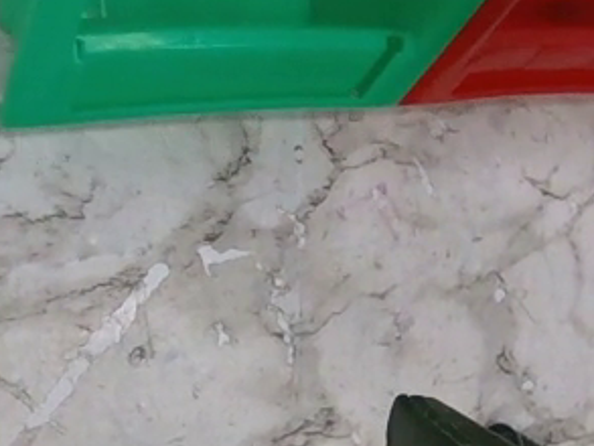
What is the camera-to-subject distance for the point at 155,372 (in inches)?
10.52

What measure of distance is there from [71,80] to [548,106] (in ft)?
0.689

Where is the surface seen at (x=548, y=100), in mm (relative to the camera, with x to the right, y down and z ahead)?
(94, -46, 357)

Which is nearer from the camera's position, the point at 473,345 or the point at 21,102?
the point at 21,102

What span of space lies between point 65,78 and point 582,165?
23.9 cm

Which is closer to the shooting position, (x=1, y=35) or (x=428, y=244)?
(x=1, y=35)

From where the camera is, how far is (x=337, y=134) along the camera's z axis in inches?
11.73

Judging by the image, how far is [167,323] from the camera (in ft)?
0.879

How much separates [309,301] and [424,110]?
0.079 metres

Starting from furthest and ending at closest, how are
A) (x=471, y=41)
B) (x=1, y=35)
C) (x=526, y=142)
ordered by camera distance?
(x=526, y=142) → (x=471, y=41) → (x=1, y=35)

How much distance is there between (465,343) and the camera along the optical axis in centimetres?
34.7

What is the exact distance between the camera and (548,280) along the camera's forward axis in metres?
0.370

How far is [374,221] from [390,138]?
2.9cm

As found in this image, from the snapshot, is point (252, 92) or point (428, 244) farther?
point (428, 244)

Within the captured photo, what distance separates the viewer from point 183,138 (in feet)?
0.866

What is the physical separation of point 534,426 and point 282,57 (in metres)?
0.221

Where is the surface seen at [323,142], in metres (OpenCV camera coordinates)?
(0.007, -0.026, 0.295)

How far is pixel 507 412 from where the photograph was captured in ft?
1.202

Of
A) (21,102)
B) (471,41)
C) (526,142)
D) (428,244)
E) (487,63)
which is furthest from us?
(526,142)

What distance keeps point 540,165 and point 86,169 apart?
0.189 m

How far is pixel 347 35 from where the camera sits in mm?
235

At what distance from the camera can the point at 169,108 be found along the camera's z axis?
23.4cm

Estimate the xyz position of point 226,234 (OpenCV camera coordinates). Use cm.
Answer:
(-2.3, 0.4, 27.7)
